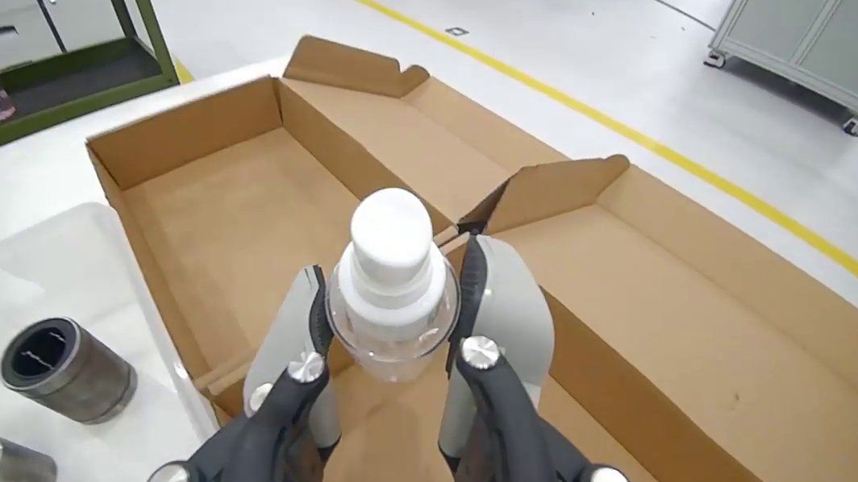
Quick question, how long is the black sleeve?
1: 3.2 inches 2: 2.1 inches
Answer: 1
How wide do my fingers need to spread to hold the black sleeve?
1: 1.0 inches 2: 0.5 inches 3: 0.2 inches 4: 2.1 inches
Answer: 4
Camera-to-black sleeve range?
1: 4.2 inches 2: 8.9 inches
Answer: 2
